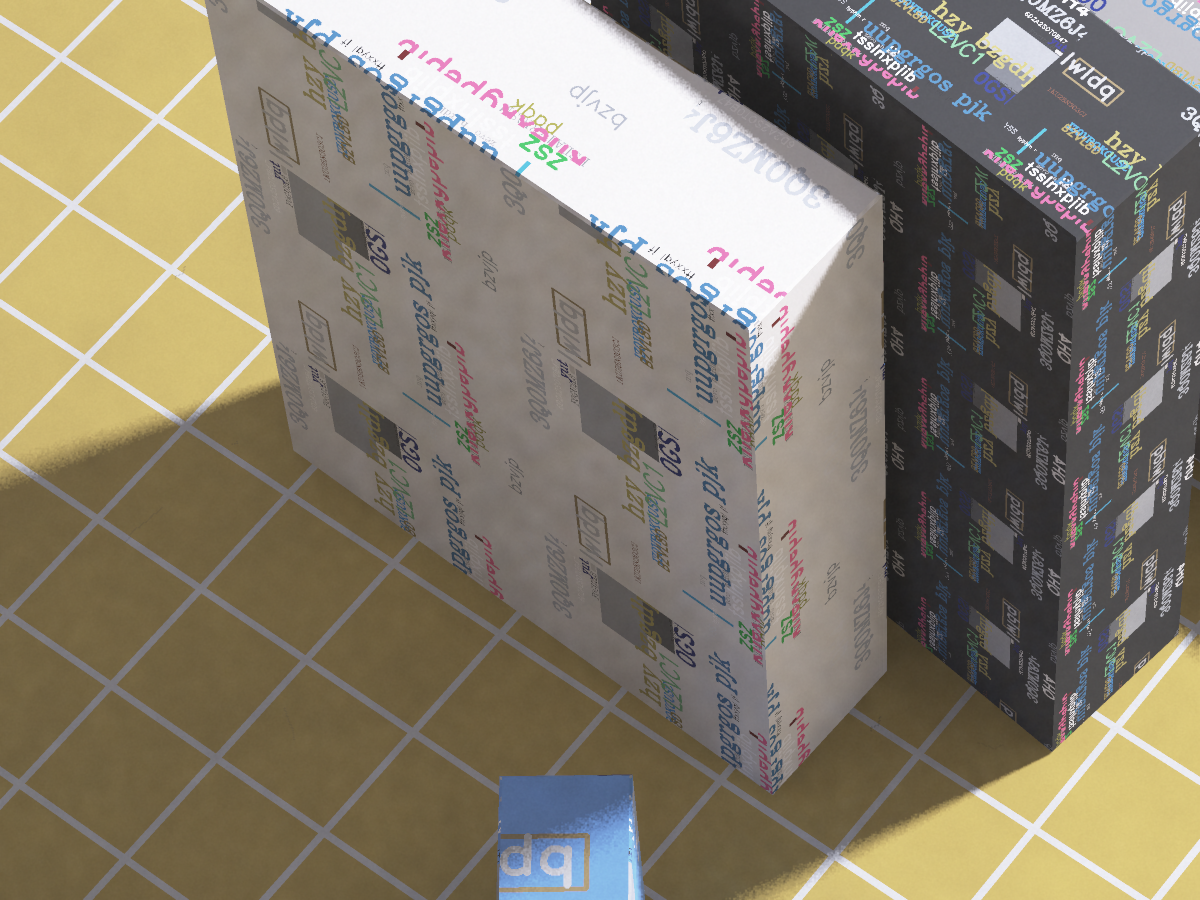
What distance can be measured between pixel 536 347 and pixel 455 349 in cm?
4.7

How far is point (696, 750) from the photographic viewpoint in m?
1.54

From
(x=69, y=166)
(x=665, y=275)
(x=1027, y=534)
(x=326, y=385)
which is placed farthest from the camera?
(x=69, y=166)

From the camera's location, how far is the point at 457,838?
1532 mm

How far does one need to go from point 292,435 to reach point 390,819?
136 millimetres

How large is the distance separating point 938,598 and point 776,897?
4.01 inches

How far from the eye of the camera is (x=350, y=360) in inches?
59.83

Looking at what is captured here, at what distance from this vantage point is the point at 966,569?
1.49 meters

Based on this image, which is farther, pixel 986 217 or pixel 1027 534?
pixel 1027 534

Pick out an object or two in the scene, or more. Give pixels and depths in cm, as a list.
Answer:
- box [581,341]: 139.3 cm

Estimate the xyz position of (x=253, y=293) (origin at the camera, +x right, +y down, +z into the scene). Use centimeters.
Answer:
(-11.2, -5.0, 164.0)

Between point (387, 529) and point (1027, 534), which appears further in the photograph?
point (387, 529)

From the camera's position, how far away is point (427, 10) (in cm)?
137.5

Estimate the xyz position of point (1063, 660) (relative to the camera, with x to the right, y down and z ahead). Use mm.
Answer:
(136, 62, 1492)

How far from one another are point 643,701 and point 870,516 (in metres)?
0.12

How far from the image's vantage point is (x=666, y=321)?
134.6 cm

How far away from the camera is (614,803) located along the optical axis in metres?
1.44

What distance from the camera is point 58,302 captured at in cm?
164.2
